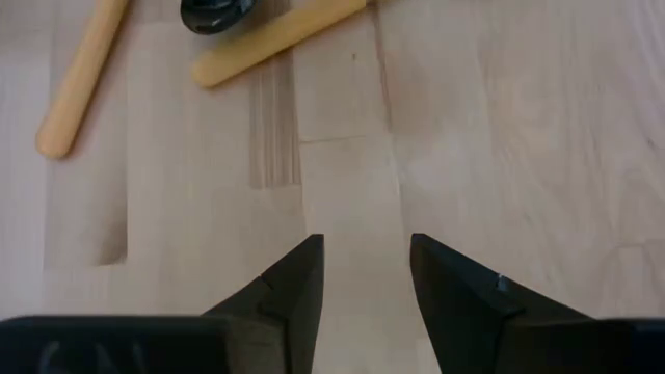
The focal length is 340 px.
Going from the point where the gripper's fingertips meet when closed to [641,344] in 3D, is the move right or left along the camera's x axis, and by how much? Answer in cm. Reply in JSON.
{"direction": "right", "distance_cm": 2.2}

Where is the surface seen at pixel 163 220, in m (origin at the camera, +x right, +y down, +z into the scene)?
(-0.087, 0.016, 0.172)

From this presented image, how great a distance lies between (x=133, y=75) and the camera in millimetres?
184

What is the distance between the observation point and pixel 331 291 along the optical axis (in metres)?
0.16

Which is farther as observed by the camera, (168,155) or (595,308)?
(168,155)

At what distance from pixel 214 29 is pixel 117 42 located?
0.07 metres

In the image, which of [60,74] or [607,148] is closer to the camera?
[607,148]

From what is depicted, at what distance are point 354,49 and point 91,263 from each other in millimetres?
175

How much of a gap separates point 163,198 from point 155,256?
2.9 cm

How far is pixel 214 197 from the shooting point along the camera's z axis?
171 millimetres

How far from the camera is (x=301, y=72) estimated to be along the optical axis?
0.17 metres

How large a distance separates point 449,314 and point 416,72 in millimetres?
126

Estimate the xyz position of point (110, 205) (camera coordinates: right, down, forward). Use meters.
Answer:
(-0.117, 0.009, 0.176)

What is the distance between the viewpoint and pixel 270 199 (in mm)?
167

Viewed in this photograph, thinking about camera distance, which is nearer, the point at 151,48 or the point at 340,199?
the point at 340,199

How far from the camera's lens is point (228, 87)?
17.7 centimetres

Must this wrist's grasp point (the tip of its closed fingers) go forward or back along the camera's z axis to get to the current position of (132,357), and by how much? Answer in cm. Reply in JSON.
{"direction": "back", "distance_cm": 7.3}

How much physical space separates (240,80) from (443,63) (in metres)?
0.10

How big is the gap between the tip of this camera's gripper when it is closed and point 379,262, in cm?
5.3

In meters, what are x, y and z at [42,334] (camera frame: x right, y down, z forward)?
(-0.031, 0.015, 0.035)

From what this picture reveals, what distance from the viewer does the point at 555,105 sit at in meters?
0.16

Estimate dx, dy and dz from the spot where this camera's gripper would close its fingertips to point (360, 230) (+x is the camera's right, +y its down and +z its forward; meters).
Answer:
(0.002, 0.001, 0.052)

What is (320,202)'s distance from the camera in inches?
6.48

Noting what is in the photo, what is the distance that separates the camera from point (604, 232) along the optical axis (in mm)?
150

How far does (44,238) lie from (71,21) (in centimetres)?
12.4
